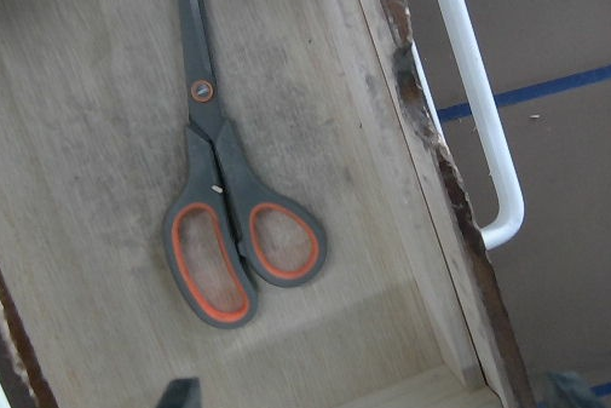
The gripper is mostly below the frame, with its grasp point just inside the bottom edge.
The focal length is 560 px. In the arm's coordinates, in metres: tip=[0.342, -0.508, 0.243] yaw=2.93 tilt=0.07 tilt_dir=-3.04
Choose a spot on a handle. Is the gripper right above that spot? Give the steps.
Handle: pixel (215, 286)
Spot straight below the gripper: (335, 275)
Error right in the picture ≈ -0.061 m
Error up in the picture ≈ -0.002 m
Picture right, in the arm's axes = (cos(yaw), sin(yaw)) = (cos(2.93), sin(2.93)) = (-0.978, 0.210)
Picture up, in the arm's axes = (-sin(yaw), cos(yaw)) = (-0.210, -0.978)
Move = error right · picture right + error up · picture up = -0.061 · (-0.978, 0.210) + (-0.002) · (-0.210, -0.978) = (0.060, -0.011) m
New position = tip + move = (0.342, -0.508) + (0.060, -0.011) = (0.402, -0.519) m
Length of the move = √(0.060² + (-0.011)²) = 0.061 m
Lined up (within 0.02 m)? 0.061 ≥ 0.02, so no
